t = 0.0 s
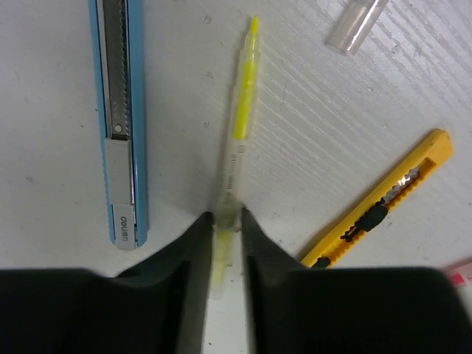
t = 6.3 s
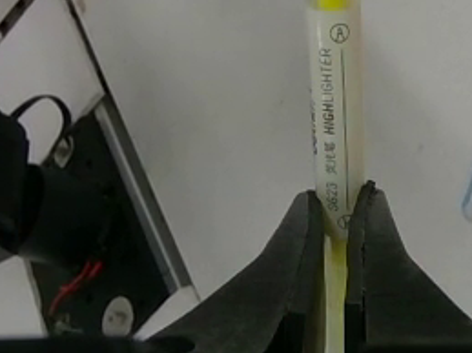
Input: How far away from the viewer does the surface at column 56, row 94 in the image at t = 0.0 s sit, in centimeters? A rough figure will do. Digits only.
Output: 12
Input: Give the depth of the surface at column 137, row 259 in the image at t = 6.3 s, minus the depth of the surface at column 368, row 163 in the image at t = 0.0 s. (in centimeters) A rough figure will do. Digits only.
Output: 38
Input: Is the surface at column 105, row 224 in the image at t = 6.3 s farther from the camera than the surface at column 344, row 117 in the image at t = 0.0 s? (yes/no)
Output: yes
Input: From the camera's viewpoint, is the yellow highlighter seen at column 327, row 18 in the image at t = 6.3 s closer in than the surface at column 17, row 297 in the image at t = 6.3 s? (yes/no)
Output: yes
